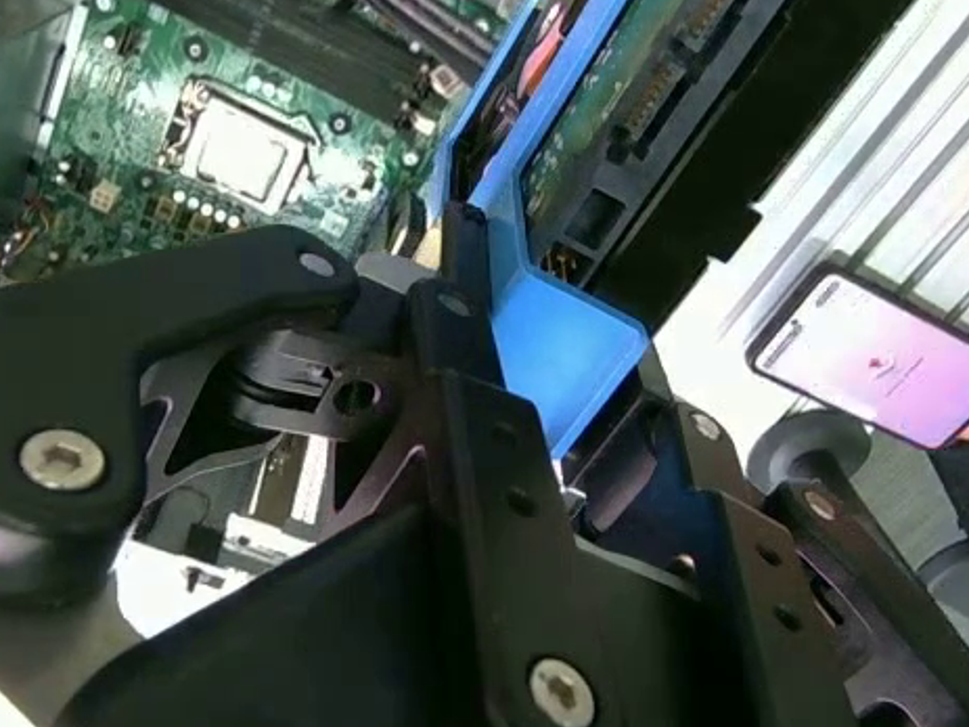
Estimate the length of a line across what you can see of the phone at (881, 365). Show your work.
Actual span ≈ 7.6 cm
Endpoints: (856, 415), (911, 309)
Span in pixels = √((911 − 856)² + (415 − 309)²) = 119 px
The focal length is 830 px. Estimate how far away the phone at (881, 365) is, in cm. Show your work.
Depth = focal length × actual span ÷ span in pixels = 830 × 7.6 ÷ 119 = 53.0 cm
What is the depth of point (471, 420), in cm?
9.1
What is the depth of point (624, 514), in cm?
12.5
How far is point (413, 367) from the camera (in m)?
0.104
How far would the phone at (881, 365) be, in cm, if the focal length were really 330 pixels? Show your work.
Depth = focal length × actual span ÷ span in pixels = 330 × 7.6 ÷ 119 = 21.1 cm
